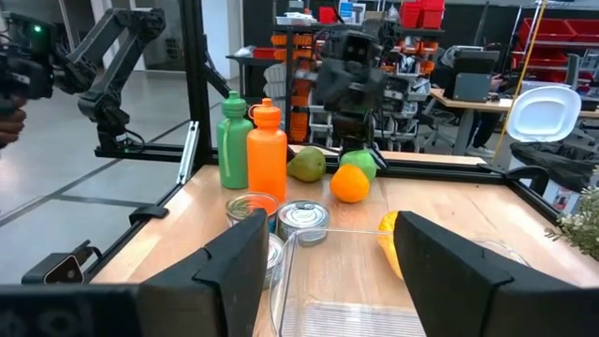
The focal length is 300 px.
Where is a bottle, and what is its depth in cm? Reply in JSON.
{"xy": [267, 139], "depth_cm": 52.6}
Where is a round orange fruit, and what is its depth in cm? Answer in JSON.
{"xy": [350, 183], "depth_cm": 56.9}
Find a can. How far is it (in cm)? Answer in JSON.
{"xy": [304, 214], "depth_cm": 48.9}
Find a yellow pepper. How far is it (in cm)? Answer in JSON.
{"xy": [384, 242], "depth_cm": 44.0}
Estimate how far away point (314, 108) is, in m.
2.34
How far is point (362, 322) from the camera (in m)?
0.34
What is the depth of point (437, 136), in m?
2.70
